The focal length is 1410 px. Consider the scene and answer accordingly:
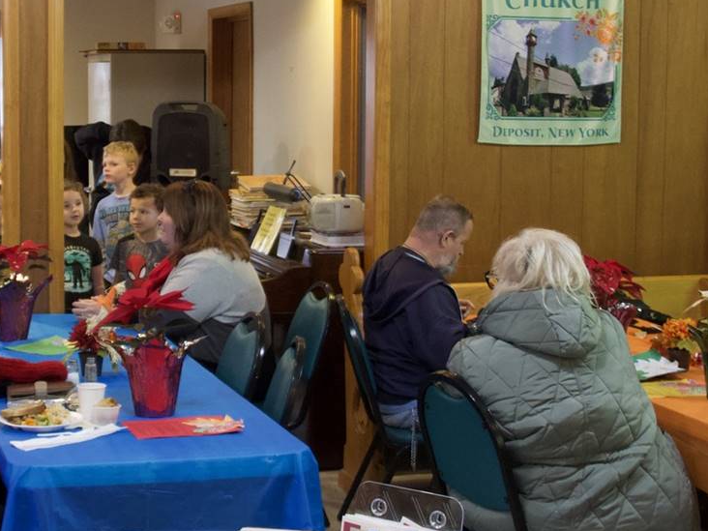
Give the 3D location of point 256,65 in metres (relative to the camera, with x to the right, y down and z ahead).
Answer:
(-0.69, -1.42, 10.04)

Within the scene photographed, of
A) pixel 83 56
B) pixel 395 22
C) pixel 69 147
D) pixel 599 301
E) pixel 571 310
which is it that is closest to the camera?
pixel 571 310

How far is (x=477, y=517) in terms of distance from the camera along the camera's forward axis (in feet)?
12.4

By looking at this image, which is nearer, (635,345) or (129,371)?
(129,371)

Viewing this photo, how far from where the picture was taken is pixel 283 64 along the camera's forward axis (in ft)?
30.7

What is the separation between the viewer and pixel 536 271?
145 inches

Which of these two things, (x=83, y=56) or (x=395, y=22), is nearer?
(x=395, y=22)

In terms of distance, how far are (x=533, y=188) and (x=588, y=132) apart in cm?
34

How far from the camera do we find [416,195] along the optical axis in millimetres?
6048

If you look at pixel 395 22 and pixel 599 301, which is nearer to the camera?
pixel 599 301

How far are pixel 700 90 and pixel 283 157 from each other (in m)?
3.45

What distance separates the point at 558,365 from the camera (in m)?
3.58

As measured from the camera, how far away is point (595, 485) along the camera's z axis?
140 inches

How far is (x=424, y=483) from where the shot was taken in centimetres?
583

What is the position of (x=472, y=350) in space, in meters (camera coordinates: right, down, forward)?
(0.30, 0.22, 3.70)

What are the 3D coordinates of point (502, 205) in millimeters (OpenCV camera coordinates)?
(623, -256, 6202)

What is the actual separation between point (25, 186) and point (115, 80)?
6045 mm

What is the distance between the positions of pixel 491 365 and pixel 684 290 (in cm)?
302

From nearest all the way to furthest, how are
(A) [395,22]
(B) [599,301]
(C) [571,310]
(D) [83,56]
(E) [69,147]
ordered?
(C) [571,310]
(B) [599,301]
(A) [395,22]
(E) [69,147]
(D) [83,56]

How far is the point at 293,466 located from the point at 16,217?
254cm

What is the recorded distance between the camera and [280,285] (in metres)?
6.26

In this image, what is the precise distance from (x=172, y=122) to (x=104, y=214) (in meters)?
2.11

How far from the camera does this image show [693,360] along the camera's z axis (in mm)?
4878
